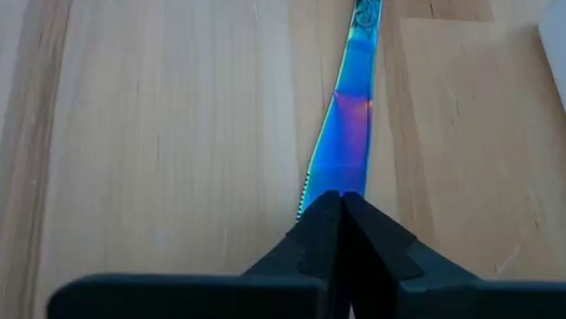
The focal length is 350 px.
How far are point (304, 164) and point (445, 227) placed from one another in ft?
0.19

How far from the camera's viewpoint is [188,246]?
0.12 m

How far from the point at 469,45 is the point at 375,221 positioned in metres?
0.11

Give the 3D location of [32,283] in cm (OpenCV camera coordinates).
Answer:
(-7.6, 3.8, 11.2)

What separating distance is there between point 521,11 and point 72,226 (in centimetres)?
20.4

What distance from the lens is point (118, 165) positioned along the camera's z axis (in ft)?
0.40

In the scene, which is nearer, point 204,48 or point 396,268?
point 396,268

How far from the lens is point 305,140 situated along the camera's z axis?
126mm

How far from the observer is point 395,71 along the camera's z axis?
136 millimetres

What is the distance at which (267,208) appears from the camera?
0.12 m

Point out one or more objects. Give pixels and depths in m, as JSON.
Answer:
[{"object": "knife", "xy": [348, 127], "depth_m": 0.126}]

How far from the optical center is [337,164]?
0.399ft

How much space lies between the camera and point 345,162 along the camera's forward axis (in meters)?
0.12

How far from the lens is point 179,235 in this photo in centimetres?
11.9

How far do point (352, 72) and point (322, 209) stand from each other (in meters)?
0.07

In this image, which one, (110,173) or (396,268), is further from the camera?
(110,173)

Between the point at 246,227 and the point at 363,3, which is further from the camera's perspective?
the point at 363,3

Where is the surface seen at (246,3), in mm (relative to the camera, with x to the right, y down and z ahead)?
(-15, -64, 143)
